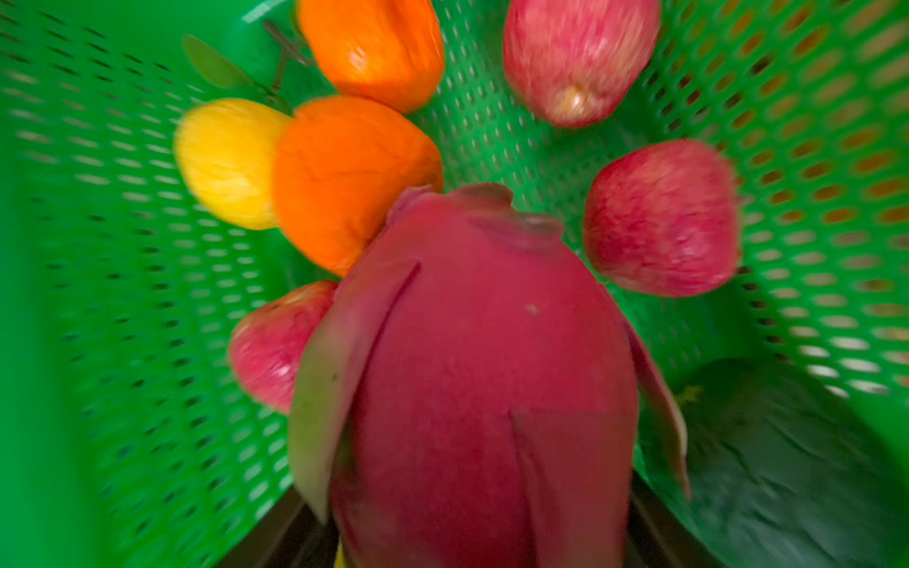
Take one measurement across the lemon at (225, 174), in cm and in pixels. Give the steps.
True size ≈ 4.8 cm
Edges: (220, 218), (236, 98)
Size in pixels = √((236 - 220)² + (218 - 98)²) = 121 px
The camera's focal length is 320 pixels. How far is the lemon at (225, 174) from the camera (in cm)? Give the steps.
Distance = focal length × true size / size in pixels = 320 × 4.8 / 121 = 12.7 cm
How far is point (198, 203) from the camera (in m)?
0.14
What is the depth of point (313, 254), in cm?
11.8
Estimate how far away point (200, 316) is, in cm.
13.0
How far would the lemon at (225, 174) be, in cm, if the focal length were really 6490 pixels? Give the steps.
Distance = focal length × true size / size in pixels = 6490 × 4.8 / 121 = 257.5 cm
